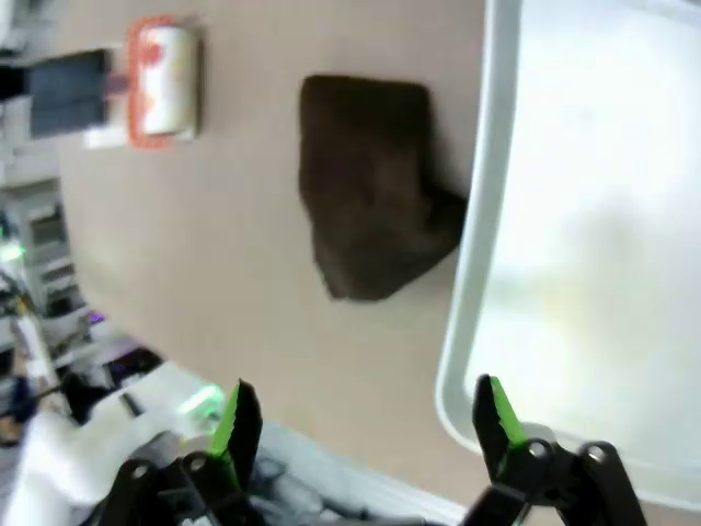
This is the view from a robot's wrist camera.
When the cloth at pixel (372, 186) and point (175, 220) are compared by distance to the camera, the closer is the cloth at pixel (372, 186).
The image puts point (19, 271) at a depth of 1437 mm.
The segment joining point (402, 302) and the cloth at pixel (372, 186) has a length of 103 mm.
From the camera's viewpoint, the closer of point (562, 442) and point (187, 42) is point (562, 442).
The estimated depth of point (245, 135) from the camera is 342 mm.
